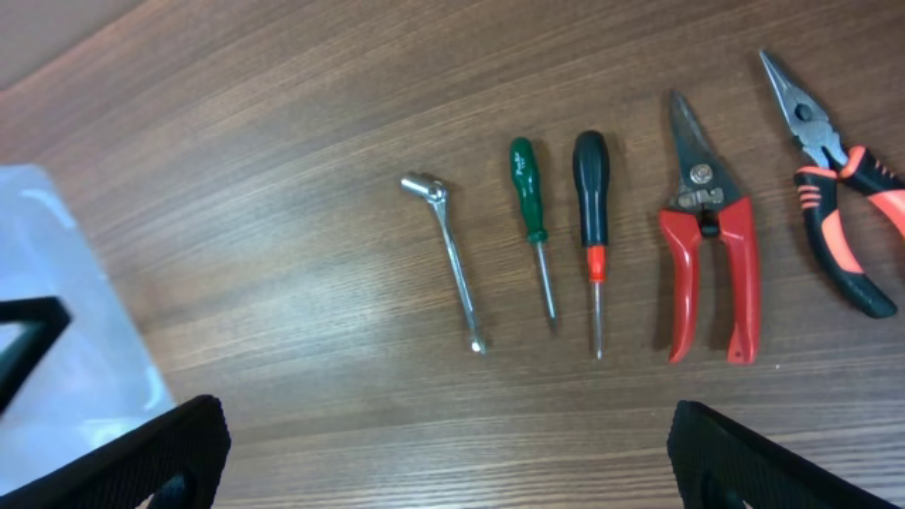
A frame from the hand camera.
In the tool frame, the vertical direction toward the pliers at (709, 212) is down.
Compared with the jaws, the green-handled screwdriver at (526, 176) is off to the right.
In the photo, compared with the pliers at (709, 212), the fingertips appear lower.
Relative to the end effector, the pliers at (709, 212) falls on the right.
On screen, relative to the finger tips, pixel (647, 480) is lower.
